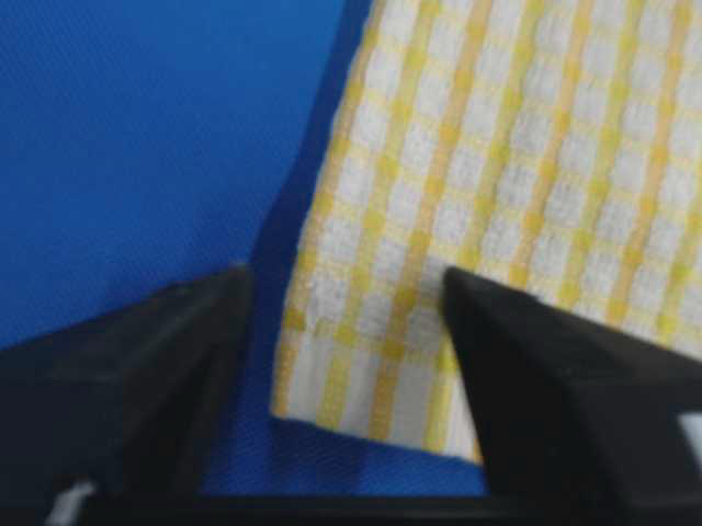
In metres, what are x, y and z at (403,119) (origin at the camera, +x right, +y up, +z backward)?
(0.015, 0.032, -0.162)

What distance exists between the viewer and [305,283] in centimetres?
15.3

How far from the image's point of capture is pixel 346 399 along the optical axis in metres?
0.155

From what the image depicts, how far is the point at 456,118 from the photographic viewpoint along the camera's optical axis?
16.5cm

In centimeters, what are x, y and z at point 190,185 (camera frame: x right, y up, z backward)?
(-3.3, 1.6, -15.4)

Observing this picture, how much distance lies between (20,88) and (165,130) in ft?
0.104

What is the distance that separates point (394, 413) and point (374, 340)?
0.056 ft

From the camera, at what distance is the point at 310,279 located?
0.154 m

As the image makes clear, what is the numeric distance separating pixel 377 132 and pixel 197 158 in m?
0.041

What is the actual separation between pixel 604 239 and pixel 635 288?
0.57 inches

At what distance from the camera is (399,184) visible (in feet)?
0.528

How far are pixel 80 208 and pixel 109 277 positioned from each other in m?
0.016

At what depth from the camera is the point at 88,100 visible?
152 mm

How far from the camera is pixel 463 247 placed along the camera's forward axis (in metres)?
0.164

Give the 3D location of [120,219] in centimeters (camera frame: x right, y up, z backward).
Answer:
(-4.8, 0.9, -15.2)

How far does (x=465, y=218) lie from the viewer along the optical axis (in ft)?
0.540

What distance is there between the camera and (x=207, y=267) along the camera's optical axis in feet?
0.507

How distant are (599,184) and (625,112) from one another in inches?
0.78
